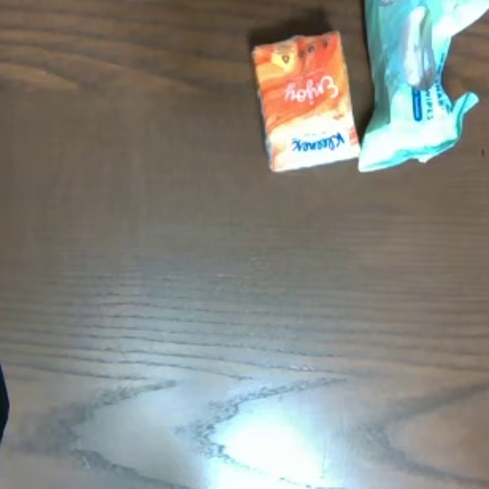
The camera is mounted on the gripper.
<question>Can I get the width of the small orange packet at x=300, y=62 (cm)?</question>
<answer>4.8 cm</answer>
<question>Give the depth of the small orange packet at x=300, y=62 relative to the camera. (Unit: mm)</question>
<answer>295 mm</answer>
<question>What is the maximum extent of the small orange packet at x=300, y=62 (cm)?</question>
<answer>7.5 cm</answer>
